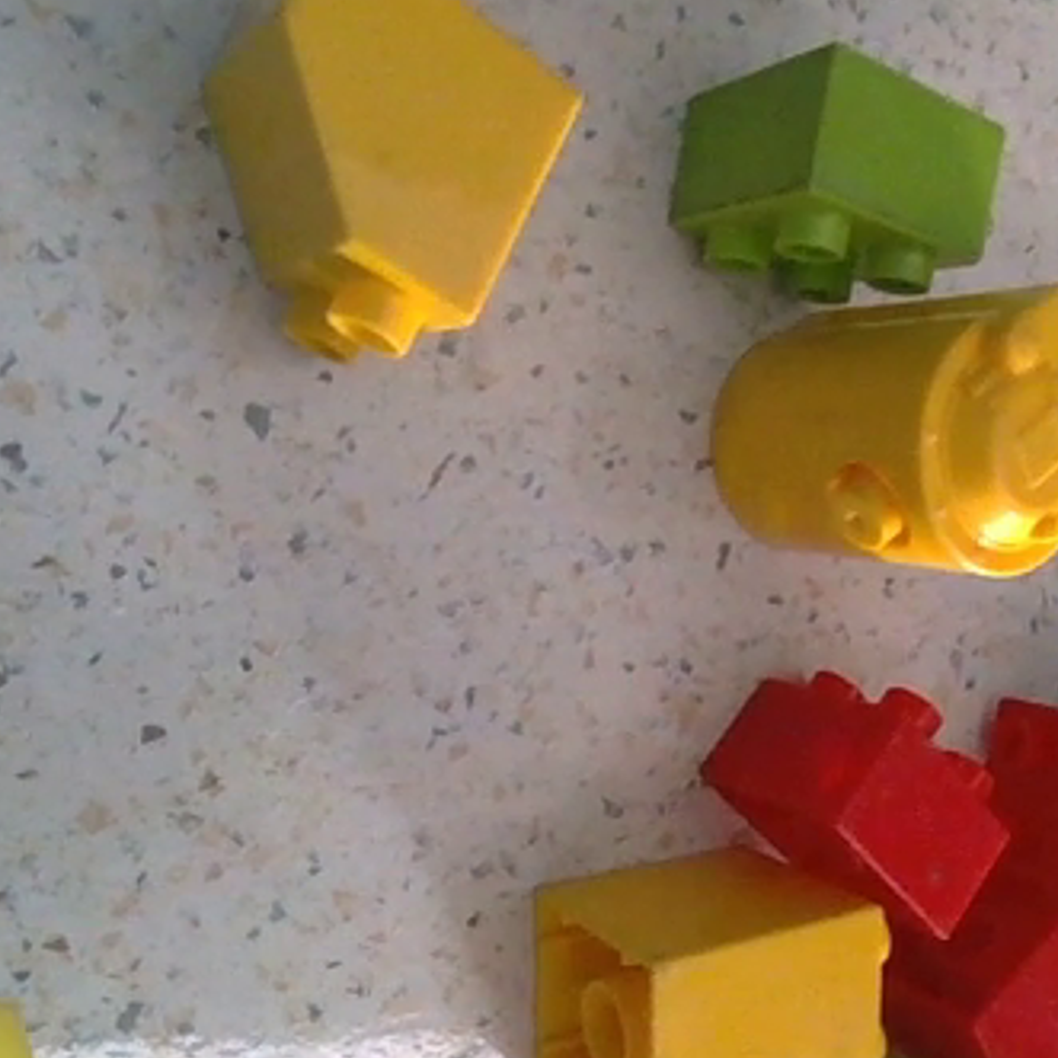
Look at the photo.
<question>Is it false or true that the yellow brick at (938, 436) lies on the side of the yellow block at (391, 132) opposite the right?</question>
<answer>False.</answer>
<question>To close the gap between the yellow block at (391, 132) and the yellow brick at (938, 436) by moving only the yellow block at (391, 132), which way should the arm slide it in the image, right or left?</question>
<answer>Right.</answer>
